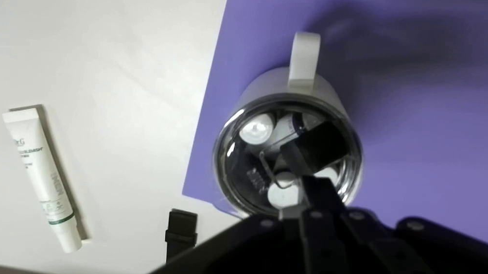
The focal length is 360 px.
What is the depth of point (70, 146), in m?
0.326
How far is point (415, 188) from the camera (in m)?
0.306
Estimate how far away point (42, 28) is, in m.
0.286
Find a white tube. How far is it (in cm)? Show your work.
Pixel: (23, 122)
Edges: (18, 111), (78, 249)
Span in pixels = √((78 − 18)² + (249 − 111)²) = 150 px
True span ≈ 14.2 cm
Distance = focal length × true span ÷ span in pixels = 360 × 14.2 ÷ 150 = 34.1 cm
